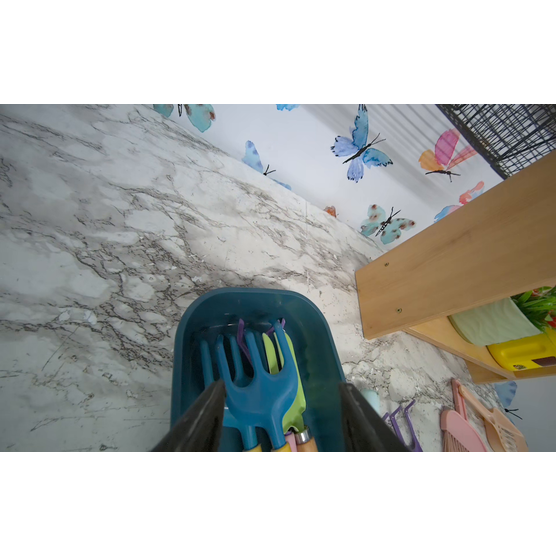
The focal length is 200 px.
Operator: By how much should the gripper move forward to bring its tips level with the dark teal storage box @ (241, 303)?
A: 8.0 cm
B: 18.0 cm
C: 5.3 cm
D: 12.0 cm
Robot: D
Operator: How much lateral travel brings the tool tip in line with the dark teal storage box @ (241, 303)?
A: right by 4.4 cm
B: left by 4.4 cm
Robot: B
